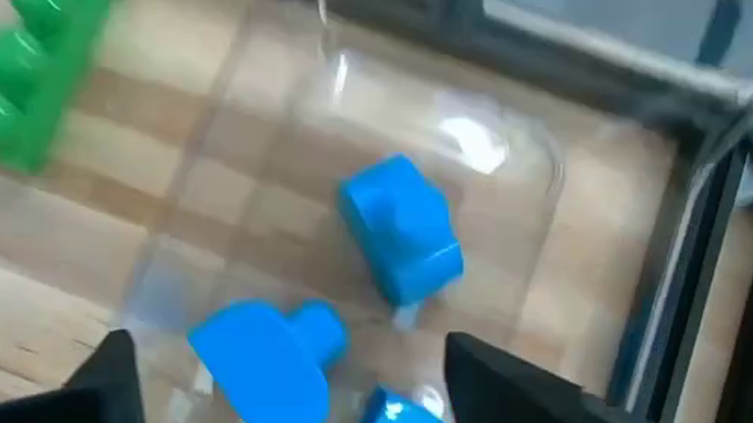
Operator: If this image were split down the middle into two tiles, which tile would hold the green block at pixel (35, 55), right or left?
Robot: Left.
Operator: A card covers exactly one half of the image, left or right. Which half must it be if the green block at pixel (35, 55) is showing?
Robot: Right.
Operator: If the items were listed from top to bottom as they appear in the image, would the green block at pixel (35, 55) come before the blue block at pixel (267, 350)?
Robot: Yes.
